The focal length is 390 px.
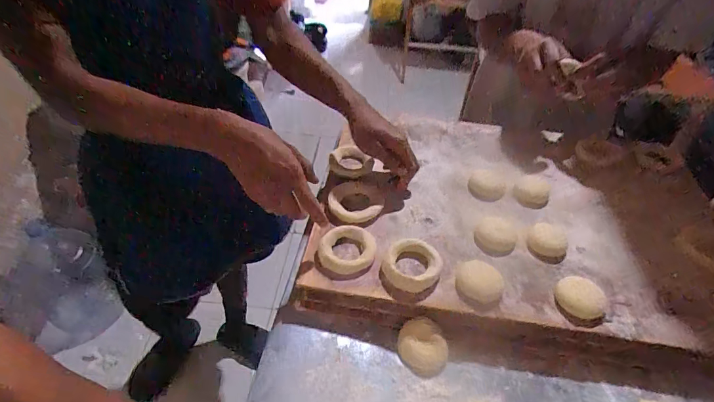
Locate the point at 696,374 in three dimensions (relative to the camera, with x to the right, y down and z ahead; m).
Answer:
(0.386, 0.197, 0.448)

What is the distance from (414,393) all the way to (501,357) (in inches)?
4.55

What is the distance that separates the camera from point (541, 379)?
460mm

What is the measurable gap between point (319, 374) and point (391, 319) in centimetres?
10.5

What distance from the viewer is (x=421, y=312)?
0.478m

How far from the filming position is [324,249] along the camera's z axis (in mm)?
514

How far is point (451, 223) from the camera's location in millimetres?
566

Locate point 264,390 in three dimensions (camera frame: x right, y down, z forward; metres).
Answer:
(-0.100, 0.203, 0.422)

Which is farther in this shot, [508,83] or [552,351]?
[508,83]

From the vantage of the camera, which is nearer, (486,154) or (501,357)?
(501,357)

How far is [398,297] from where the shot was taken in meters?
0.481

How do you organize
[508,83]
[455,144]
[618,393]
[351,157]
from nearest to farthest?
[618,393], [351,157], [455,144], [508,83]

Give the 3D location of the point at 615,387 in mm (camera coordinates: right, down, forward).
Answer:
(298, 214, 453)

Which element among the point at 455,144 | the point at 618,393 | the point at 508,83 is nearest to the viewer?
the point at 618,393

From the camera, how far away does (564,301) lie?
1.590ft

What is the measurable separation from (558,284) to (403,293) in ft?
0.654

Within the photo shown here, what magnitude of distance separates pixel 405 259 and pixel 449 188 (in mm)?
165

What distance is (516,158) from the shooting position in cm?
76.2

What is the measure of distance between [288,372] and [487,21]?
0.579 m

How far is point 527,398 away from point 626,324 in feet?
0.504

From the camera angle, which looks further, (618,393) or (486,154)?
(486,154)

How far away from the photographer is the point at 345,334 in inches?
18.83

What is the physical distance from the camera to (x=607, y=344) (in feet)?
1.516
